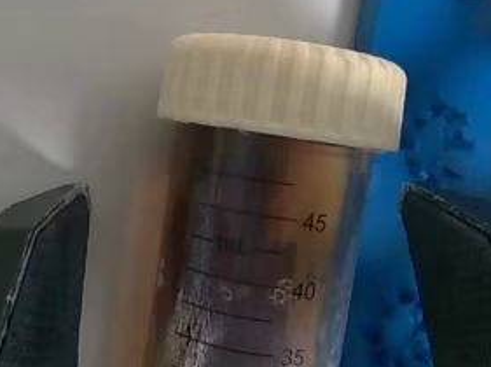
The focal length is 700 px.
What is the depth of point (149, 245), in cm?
11.6
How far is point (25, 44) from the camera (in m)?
0.103
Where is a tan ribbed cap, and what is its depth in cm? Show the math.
Pixel: (257, 84)
Edges: (166, 70), (402, 105)
Apparent span = √((402 − 166)² + (105 − 70)²) = 239 px
True span ≈ 3.4 cm
Depth = focal length × true span / apparent span = 700 × 3.4 / 239 = 10.0 cm
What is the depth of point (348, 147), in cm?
9.6
